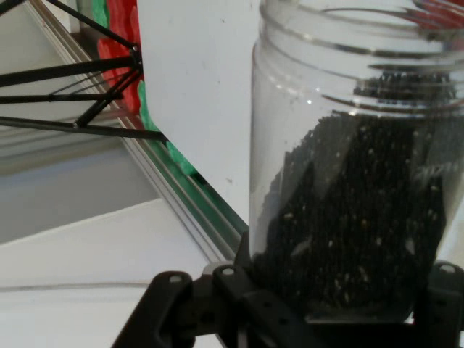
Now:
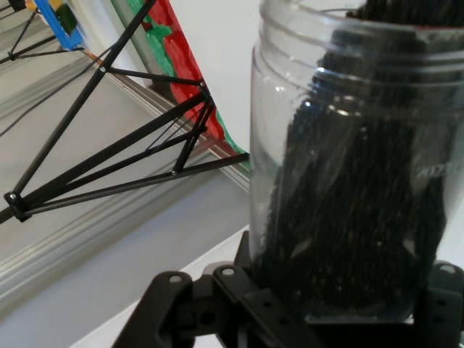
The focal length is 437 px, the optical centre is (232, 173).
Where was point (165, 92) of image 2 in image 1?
[86, 43]
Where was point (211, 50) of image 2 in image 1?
[161, 14]
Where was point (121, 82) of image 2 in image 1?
[42, 19]
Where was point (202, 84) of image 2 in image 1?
[135, 49]
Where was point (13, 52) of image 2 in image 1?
out of view
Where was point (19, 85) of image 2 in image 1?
out of view
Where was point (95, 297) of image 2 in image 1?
out of view
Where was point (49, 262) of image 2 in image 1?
out of view
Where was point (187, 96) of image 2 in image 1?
[112, 55]
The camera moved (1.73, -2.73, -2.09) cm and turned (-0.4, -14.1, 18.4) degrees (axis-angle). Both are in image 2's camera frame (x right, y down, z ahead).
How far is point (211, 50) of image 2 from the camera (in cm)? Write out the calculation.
Match in image 1: (161, 14)
Lens distortion: small
Without the rotation = (161, 14) rotated by (0.4, 14.1, -18.4) degrees = (221, 27)
Parallax in y = 27 - 50 = -23 px
Pixels from centre = 27 - 173 = -146 px
Depth = (focal length * move down - pixels from centre * move ahead) / parallax = (437 * (-2.73) - (-146) * (-2.09)) / (-23) = (-1193.01 - 305.14) / (-23) = -1498.15 / (-23) = 65.1 cm
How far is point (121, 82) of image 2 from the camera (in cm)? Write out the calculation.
Match in image 1: (42, 19)
Lens distortion: small
Without the rotation = (42, 19) rotated by (0.4, 14.1, -18.4) degrees = (123, 75)
Parallax in y = 75 - 82 = -7 px, too small to triangulate
Estimated depth: about 171.2 cm
